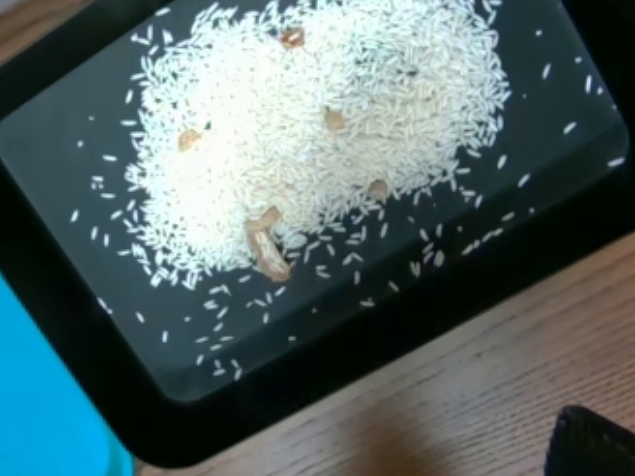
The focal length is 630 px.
- Depth estimate for the spot at [128, 41], please.
- 0.270m.
- Checking: how far is the spot at [24, 107] from my camera right now?
- 0.275m.
- Is the spot at [624, 267] less than 0.51m from the camera? Return a boolean.
- True
- need distance the spot at [293, 351] to the spot at [362, 192]
- 0.085m.
- Depth to the spot at [289, 337], please.
- 0.309m.
